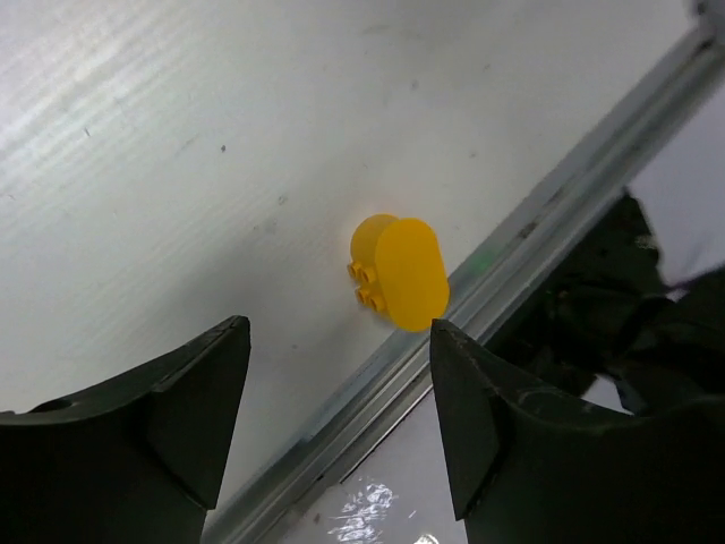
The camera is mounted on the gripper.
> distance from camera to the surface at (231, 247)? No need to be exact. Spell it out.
Twenty-three centimetres
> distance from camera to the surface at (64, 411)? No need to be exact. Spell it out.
Seven centimetres
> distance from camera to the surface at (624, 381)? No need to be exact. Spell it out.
Twenty-four centimetres
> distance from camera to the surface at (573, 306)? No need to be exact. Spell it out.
Thirty centimetres
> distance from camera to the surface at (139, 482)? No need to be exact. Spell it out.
Eight centimetres
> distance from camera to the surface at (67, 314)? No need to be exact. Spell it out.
Twenty centimetres
